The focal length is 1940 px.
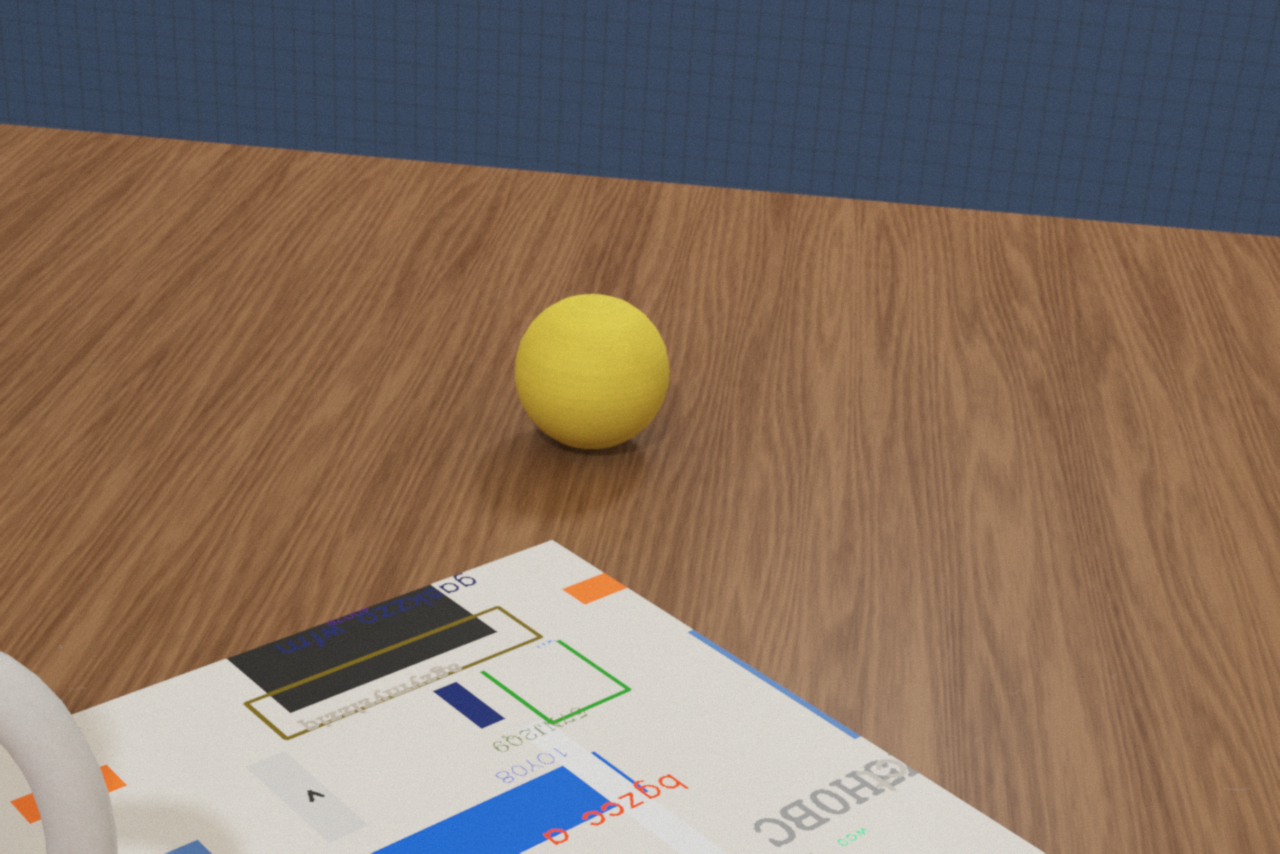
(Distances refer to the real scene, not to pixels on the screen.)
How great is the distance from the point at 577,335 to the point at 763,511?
0.224 feet

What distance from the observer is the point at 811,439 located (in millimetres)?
555

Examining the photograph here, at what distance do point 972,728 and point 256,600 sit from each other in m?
0.169

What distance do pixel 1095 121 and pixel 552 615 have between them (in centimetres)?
242.2

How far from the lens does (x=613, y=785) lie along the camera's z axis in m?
0.372

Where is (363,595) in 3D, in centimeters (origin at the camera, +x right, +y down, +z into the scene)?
(-6.6, 4.0, 46.4)

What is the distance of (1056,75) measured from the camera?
8.838 ft

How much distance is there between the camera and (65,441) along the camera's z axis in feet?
1.734

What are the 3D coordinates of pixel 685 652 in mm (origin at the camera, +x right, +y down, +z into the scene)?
(10, 48, 416)

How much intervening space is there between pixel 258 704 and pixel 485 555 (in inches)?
4.14

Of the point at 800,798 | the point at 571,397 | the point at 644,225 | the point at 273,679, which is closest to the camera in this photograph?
the point at 800,798

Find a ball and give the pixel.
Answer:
[592, 371]

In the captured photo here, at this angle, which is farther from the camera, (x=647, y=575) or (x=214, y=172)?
(x=214, y=172)

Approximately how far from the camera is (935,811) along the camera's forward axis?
37.0cm

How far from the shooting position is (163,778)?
366 millimetres

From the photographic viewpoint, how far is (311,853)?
34.8 cm

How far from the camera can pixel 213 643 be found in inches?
17.39

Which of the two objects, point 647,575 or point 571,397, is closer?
point 647,575
